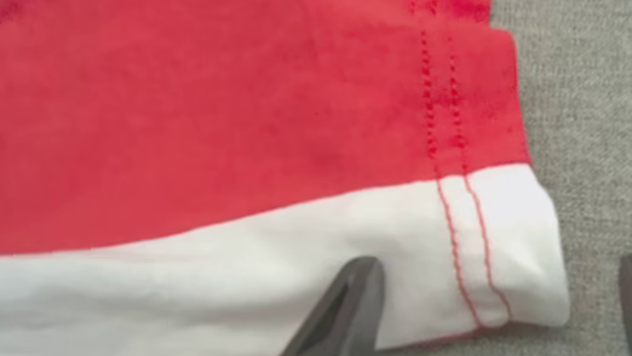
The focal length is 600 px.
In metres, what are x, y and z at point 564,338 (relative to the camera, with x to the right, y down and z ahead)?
(0.044, 0.029, 0.100)

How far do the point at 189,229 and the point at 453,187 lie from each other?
55 millimetres

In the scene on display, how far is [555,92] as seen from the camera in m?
0.121

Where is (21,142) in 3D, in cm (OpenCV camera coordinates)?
(-6.4, -0.7, 15.5)

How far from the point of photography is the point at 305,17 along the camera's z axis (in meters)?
0.128

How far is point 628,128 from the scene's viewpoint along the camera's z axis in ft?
0.365

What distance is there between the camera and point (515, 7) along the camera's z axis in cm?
13.5

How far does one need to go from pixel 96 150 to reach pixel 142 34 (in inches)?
1.20

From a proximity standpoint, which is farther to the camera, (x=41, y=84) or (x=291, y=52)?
(x=41, y=84)

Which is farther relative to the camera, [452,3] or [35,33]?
[35,33]

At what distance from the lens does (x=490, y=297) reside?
0.299 ft

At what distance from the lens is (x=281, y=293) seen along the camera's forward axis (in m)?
0.108

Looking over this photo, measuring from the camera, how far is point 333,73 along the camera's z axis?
0.120 metres

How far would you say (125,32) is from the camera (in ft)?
0.526

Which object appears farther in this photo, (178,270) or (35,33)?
(35,33)

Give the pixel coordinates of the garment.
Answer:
(67,34)

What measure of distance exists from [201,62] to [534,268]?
0.088 m

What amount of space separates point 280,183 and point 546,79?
2.35 inches
